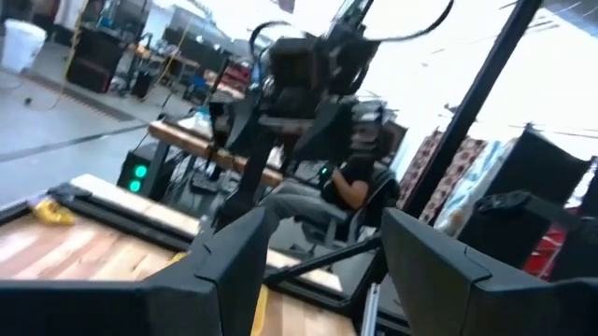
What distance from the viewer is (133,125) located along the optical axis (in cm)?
430.5

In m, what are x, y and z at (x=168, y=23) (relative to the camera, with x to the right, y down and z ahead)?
(-2.099, -2.335, 4.769)

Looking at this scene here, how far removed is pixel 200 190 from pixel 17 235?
2.282 metres

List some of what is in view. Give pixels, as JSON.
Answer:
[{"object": "chair", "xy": [380, 197]}]

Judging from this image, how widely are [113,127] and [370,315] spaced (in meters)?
4.247

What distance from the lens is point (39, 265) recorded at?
0.490m

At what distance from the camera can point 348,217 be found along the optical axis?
215.1cm

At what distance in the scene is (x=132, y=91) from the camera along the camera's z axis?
4988mm

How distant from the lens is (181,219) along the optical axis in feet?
2.649

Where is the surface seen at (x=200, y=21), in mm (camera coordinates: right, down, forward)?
(-1601, -2374, 4796)

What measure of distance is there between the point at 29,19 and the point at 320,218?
512.7 cm

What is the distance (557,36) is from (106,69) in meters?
5.834

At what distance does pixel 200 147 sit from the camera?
5.483 feet

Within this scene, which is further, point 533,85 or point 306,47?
point 533,85

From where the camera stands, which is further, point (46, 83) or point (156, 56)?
point (156, 56)

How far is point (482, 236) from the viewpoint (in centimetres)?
198.9

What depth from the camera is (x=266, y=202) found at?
7.604ft

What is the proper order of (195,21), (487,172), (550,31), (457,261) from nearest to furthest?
1. (457,261)
2. (487,172)
3. (550,31)
4. (195,21)
